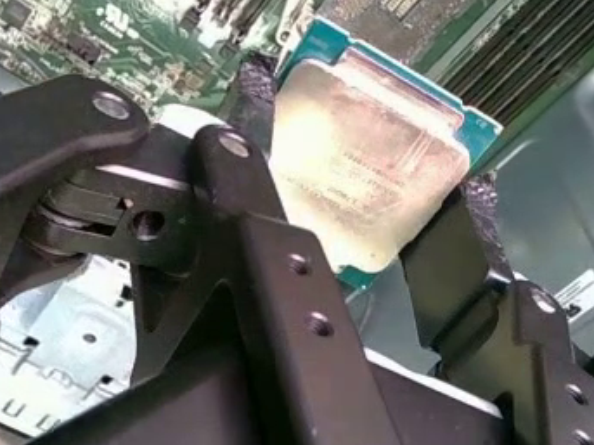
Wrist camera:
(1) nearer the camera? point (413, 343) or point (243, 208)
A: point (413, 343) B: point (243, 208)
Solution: B: point (243, 208)
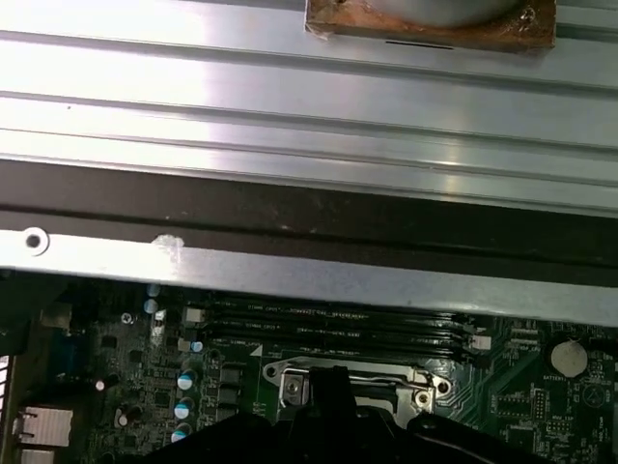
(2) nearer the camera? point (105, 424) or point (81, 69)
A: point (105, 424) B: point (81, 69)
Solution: A: point (105, 424)
